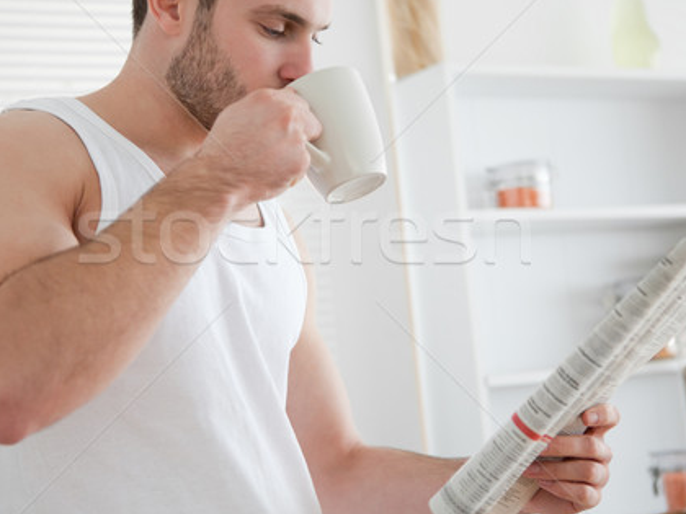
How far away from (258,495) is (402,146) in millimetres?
1325

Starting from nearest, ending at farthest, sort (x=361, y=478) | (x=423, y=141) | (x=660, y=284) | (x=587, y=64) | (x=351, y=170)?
(x=660, y=284) < (x=351, y=170) < (x=361, y=478) < (x=423, y=141) < (x=587, y=64)

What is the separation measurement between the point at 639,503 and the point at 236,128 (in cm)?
187

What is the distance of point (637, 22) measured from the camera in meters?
2.32

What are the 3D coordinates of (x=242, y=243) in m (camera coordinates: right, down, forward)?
(-0.10, -0.01, 0.96)

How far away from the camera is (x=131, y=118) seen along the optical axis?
949 millimetres

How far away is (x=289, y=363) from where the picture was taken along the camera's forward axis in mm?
1095

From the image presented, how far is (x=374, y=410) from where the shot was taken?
2.10 meters

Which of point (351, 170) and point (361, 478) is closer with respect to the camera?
point (351, 170)

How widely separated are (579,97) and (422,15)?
57 cm

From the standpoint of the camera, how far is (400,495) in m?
1.04

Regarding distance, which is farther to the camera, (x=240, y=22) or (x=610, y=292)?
(x=610, y=292)

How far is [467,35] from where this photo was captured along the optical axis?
2295mm

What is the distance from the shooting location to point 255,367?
91 cm

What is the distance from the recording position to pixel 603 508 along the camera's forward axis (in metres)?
2.29

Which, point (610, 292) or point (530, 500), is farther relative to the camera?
point (610, 292)

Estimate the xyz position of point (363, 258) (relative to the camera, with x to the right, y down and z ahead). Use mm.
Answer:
(45, 3, 2120)

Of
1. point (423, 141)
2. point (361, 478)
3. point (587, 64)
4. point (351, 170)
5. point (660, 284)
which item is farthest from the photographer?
point (587, 64)

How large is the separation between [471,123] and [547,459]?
4.81 ft

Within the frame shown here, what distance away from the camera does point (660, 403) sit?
2.40 m

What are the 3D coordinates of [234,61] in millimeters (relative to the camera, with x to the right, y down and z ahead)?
(-111, -200, 954)

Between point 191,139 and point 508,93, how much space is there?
4.66 feet

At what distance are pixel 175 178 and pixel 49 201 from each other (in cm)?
12
